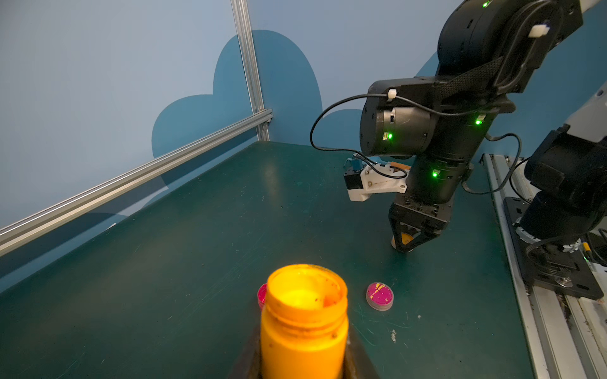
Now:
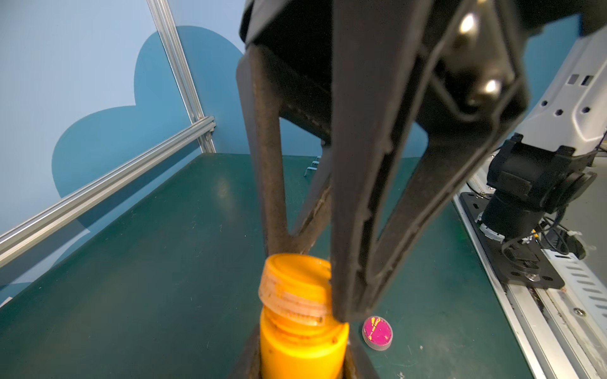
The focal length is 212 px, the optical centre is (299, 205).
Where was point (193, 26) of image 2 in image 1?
[267, 30]
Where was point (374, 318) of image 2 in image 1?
[378, 284]
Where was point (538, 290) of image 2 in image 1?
[568, 297]
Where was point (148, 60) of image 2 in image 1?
[226, 59]
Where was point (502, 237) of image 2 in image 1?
[537, 240]
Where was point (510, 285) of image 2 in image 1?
[535, 287]
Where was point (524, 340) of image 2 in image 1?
[537, 338]
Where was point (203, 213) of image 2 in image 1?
[251, 185]
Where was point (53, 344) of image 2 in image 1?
[138, 254]
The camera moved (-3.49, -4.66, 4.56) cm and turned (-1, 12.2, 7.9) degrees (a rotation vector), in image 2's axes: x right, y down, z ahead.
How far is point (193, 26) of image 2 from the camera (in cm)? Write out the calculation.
Same point in image 1: (267, 30)
Lens distortion: small, but non-square pixels can throw off triangulation
Estimated depth ≈ 54.5 cm
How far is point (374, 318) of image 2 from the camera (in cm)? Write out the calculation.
Same point in image 1: (378, 284)
Lens distortion: small, but non-square pixels can throw off triangulation
Estimated depth ≈ 26.0 cm
